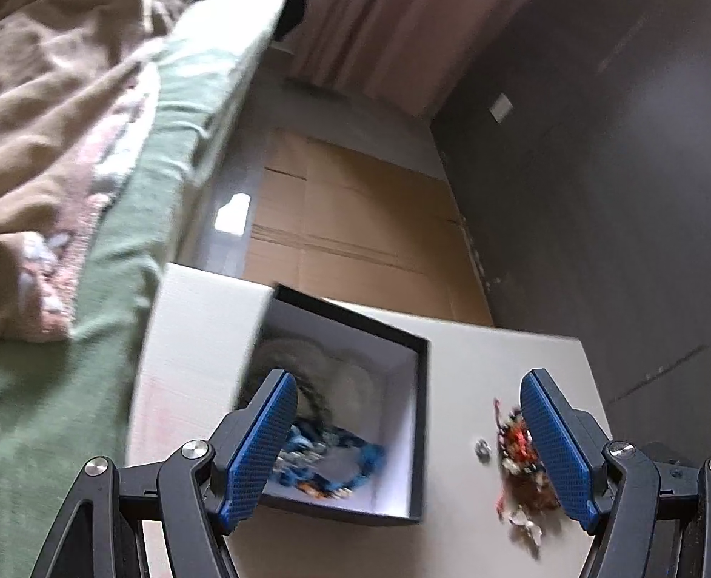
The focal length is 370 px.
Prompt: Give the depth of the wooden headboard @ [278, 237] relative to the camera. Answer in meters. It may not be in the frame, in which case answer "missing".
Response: missing

